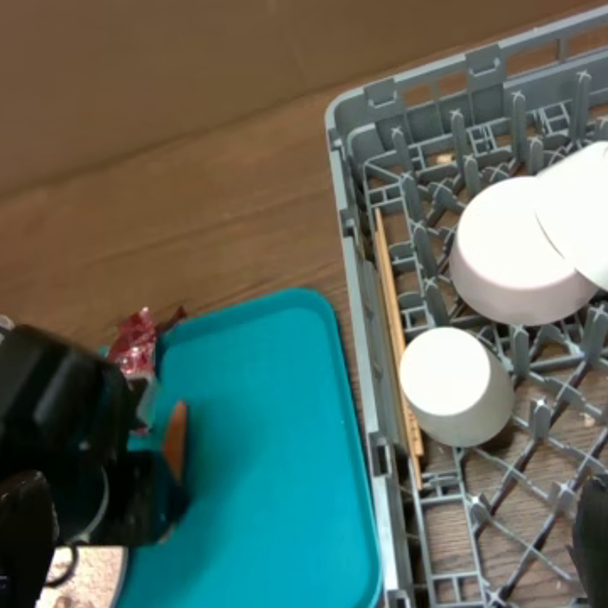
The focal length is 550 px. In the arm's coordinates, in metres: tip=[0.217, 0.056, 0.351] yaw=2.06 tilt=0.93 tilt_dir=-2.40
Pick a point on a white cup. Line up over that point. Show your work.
White cup: pixel (455, 377)
Where the gripper would land: (468, 558)
Gap right in the picture ≈ 0.011 m (measured parallel to the ground, though from here the point appears left of the landing spot)
Gap up in the picture ≈ 0.098 m
Picture right, in the arm's axes = (cos(yaw), sin(yaw)) = (cos(2.06), sin(2.06)) = (-0.470, 0.883)
Picture up, in the arm's axes = (-sin(yaw), cos(yaw)) = (-0.883, -0.470)
Move = gap right * picture right + gap up * picture up = 0.011 * (-0.470, 0.883) + 0.098 * (-0.883, -0.470) = (-0.092, -0.036) m
New position = tip + move = (0.217, 0.056) + (-0.092, -0.036) = (0.125, 0.020) m
Distance to move = sqrt((-0.092)^2 + (-0.036)^2) = 0.099 m
Already lined up (within 0.02 m)? 0.099 >= 0.02, so no
